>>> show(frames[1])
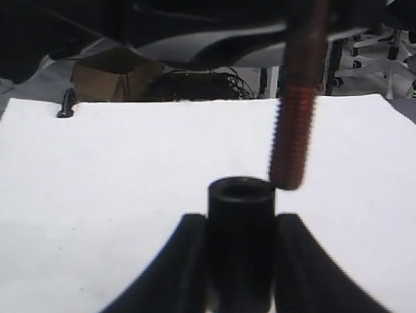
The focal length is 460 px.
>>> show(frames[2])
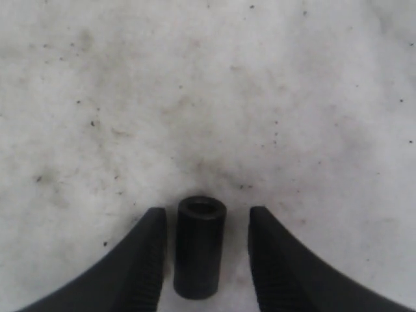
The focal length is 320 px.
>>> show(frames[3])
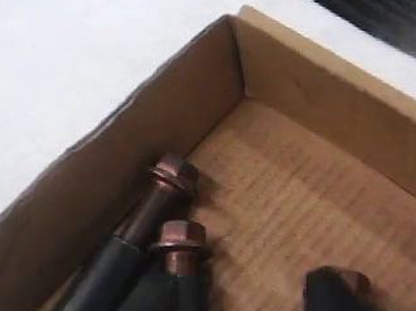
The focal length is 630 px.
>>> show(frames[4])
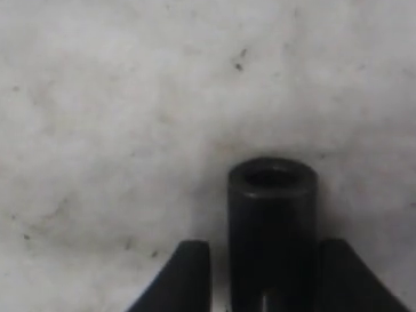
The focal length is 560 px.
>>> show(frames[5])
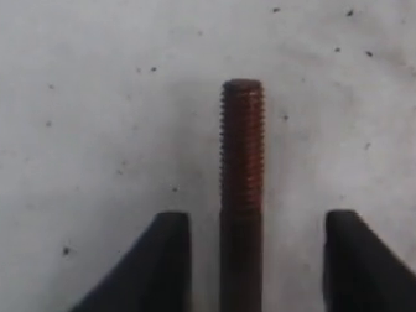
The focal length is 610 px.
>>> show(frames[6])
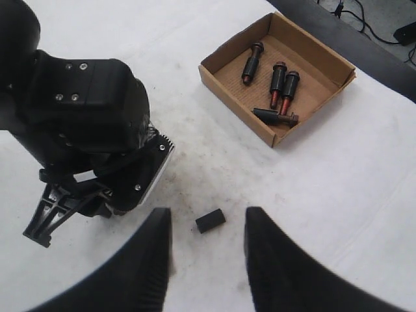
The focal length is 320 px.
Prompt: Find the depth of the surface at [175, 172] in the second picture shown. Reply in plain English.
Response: Approximately 124 mm.

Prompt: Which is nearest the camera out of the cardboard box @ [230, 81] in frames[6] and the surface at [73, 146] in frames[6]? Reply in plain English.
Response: Looks like the surface at [73, 146] in frames[6].

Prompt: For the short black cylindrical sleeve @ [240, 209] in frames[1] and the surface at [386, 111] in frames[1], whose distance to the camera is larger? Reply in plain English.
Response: That's the surface at [386, 111] in frames[1].

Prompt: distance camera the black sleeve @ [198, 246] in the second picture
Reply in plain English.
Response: Close to 114 mm.

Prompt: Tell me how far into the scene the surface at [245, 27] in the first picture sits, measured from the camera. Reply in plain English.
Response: About 109 mm.

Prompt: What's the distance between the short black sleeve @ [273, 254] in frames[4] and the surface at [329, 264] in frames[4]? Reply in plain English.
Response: They're about 13 mm apart.

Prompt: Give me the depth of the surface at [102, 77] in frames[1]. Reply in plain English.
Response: Maybe 2014 mm.

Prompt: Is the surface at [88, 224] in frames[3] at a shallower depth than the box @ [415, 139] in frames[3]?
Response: no

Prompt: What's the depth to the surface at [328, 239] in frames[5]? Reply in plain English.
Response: The surface at [328, 239] in frames[5] sits about 114 mm away.

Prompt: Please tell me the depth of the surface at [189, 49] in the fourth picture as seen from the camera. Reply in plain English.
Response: The depth is 112 mm.

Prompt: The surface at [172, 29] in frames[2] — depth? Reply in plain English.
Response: Estimated at 111 mm.

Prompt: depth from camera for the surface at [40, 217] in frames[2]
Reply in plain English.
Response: Around 122 mm.

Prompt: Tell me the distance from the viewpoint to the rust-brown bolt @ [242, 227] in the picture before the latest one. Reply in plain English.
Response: 130 mm.

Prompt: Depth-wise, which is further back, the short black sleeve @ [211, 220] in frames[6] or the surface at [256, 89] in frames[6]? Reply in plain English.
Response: It would be the surface at [256, 89] in frames[6].

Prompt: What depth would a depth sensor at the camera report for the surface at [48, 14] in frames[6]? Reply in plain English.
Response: Somewhere near 560 mm.

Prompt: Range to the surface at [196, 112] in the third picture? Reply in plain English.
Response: The surface at [196, 112] in the third picture sits about 209 mm away.

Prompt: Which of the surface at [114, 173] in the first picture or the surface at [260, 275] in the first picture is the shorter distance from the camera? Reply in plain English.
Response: The surface at [260, 275] in the first picture is closer to the camera.

